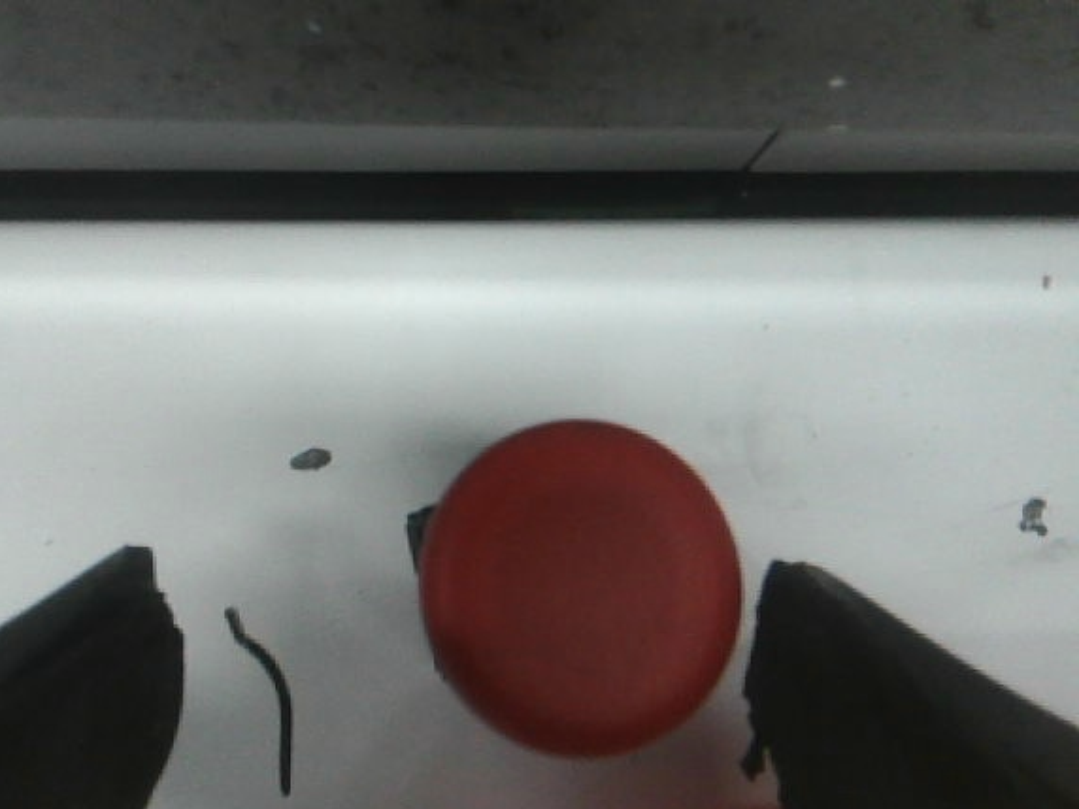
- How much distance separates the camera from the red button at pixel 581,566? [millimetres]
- 112 millimetres.
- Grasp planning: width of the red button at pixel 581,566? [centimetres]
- 4.0 centimetres.
